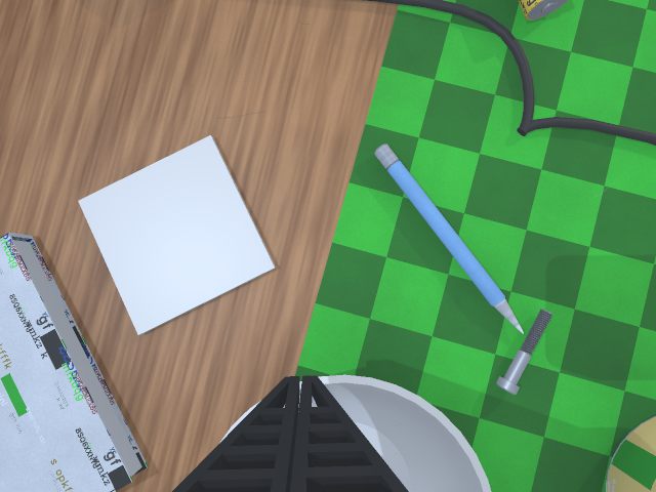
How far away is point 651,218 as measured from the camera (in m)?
0.21

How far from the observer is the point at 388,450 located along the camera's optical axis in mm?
206

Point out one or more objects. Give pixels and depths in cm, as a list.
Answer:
- bolt (524,354): 20.4 cm
- tile (175,235): 21.7 cm
- pen (446,233): 20.9 cm

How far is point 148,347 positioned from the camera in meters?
0.22

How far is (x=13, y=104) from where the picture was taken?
0.754ft

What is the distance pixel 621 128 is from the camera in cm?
21.3

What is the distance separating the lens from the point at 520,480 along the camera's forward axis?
0.21 metres

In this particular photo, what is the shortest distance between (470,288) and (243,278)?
107 mm

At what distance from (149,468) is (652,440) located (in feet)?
0.72

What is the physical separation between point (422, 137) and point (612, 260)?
0.10m

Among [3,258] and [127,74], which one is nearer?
[3,258]

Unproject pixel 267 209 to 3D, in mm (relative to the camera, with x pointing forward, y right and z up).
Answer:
(221, -29, 18)

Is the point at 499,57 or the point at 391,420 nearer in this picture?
the point at 391,420

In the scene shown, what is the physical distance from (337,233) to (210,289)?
0.07 metres

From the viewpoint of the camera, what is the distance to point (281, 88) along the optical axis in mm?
226

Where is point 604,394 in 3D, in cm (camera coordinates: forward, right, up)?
(20.8, 12.6, -6.7)

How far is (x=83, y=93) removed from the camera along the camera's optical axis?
0.752ft
